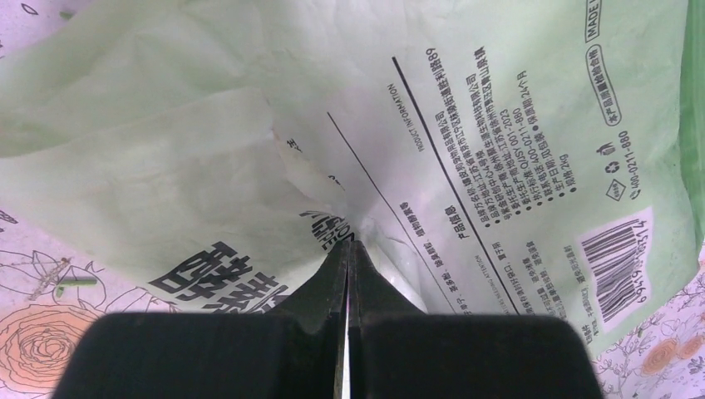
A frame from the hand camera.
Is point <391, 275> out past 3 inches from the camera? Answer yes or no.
Yes.
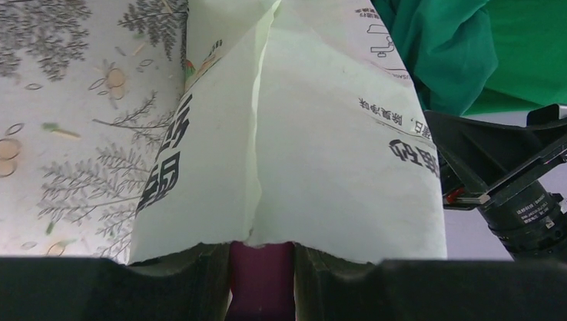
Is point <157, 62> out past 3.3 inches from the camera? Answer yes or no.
Yes.
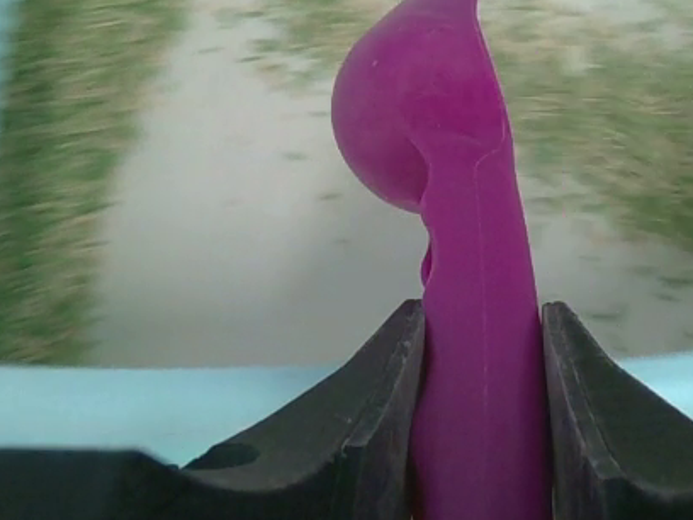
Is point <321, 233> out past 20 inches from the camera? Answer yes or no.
No.
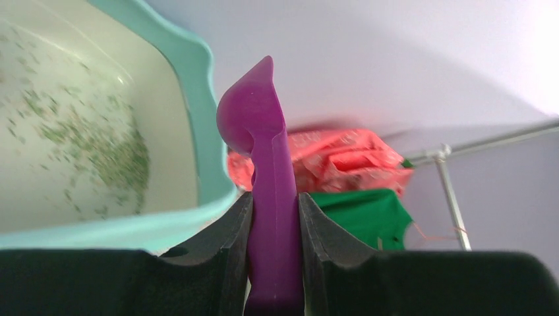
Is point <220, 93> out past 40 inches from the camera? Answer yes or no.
No.
